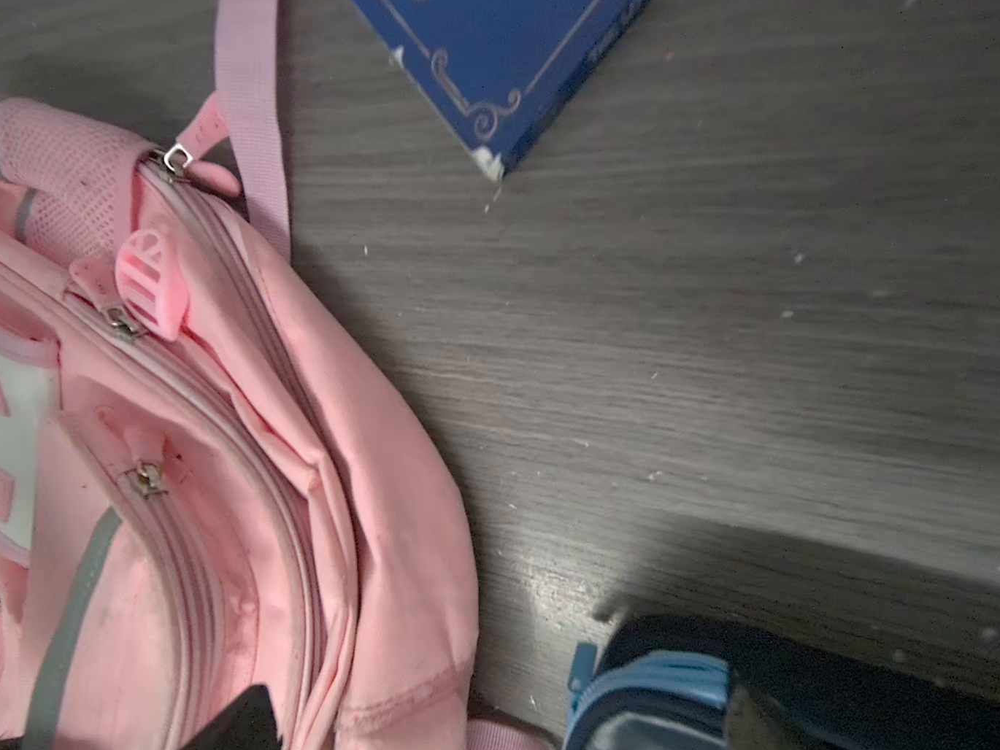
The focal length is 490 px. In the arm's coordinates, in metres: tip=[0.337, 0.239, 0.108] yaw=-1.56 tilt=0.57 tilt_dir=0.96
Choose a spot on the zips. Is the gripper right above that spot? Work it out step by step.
Zips: pixel (144, 474)
Where the gripper would land: (617, 544)
Error right in the image: about -0.157 m
Error up in the image: about 0.023 m
Image right, in the arm's axes = (cos(yaw), sin(yaw)) = (cos(-1.56), sin(-1.56)) = (0.011, -1.000)
Image up, in the arm's axes = (-sin(yaw), cos(yaw)) = (1.000, 0.011)
Move = error right * image right + error up * image up = -0.157 * (0.011, -1.000) + 0.023 * (1.000, 0.011) = (0.021, 0.157) m
Target = tip + move = (0.337, 0.239) + (0.021, 0.157) = (0.358, 0.396) m
Length of the move = sqrt(0.021^2 + 0.157^2) = 0.158 m
Lined up (within 0.02 m)? 0.158 >= 0.02, so no
